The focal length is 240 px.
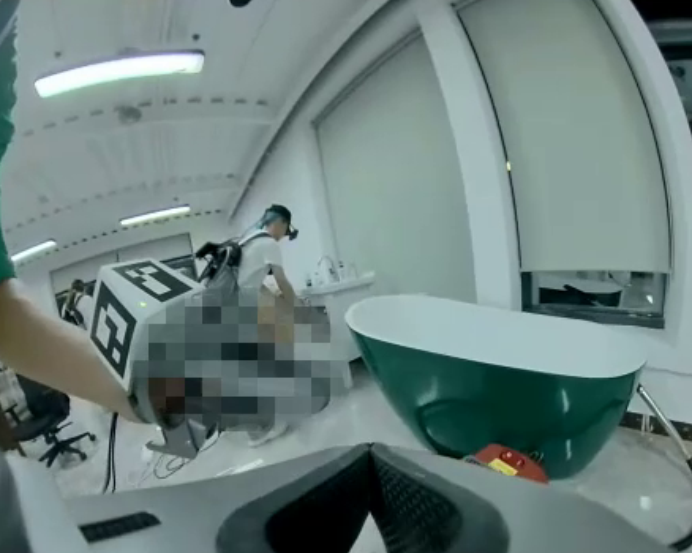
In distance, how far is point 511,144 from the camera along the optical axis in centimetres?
109.0

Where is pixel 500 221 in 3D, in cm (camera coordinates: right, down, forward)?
(77.2, -30.9, 108.7)

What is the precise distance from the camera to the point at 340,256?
252.6cm

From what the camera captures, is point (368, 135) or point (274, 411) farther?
point (368, 135)

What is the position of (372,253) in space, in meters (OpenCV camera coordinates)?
(0.228, -0.207, 2.129)

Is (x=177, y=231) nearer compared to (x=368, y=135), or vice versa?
(x=368, y=135)

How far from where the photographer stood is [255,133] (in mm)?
2970

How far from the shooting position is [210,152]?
3115 mm

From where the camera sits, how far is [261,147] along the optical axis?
10.101ft

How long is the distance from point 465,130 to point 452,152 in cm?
22.9

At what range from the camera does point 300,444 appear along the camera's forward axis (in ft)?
3.623

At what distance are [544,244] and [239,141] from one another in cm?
360.5

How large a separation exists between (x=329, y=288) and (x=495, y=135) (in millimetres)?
1364

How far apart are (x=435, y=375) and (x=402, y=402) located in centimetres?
24.7

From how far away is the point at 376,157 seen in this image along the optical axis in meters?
1.904

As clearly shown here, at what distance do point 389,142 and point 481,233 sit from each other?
1.070m

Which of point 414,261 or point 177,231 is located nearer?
point 414,261

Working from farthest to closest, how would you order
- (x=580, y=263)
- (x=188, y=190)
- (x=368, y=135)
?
(x=188, y=190), (x=368, y=135), (x=580, y=263)

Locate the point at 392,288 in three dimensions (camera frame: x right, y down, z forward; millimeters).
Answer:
(392, 94, 1992)

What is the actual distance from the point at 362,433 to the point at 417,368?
650mm

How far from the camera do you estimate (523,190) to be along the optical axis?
107.9 centimetres

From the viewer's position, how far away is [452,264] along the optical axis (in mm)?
1502

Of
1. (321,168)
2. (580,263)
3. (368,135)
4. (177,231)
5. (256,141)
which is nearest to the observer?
(580,263)
